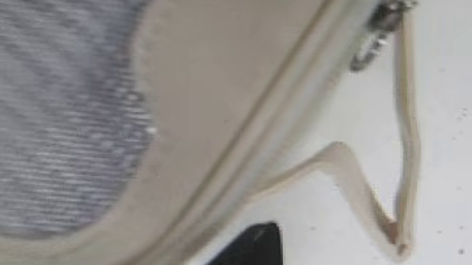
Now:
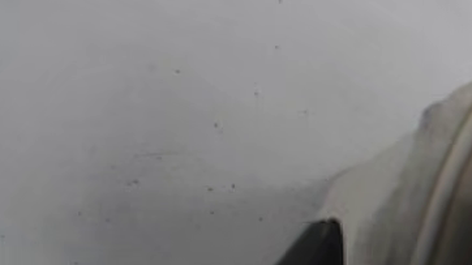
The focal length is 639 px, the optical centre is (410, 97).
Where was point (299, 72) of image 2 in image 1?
out of view
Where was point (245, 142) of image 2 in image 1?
out of view
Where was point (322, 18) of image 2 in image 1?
out of view
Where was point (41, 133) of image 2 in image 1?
out of view
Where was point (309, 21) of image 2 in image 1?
out of view
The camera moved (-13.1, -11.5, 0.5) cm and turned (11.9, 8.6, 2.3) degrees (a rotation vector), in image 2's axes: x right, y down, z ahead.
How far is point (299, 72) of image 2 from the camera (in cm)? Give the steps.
Same point in image 1: out of view, so can't triangulate
Depth by eye ≈ 25.4 cm
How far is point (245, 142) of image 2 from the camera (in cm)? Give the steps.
Same point in image 1: out of view, so can't triangulate
Depth by eye ≈ 24.3 cm
